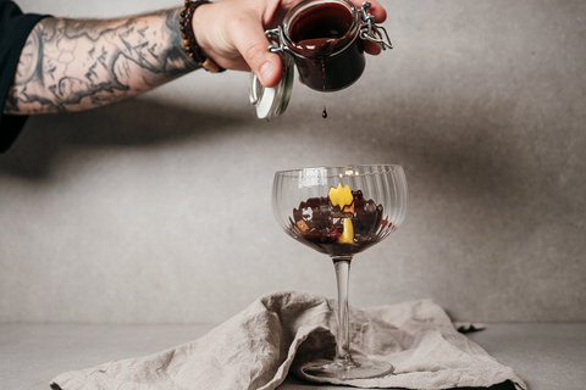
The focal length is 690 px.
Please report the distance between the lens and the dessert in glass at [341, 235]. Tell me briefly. Around 53.5 centimeters.
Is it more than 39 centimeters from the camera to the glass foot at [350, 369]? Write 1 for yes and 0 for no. 1
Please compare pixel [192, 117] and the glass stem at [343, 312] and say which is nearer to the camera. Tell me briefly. The glass stem at [343, 312] is in front.
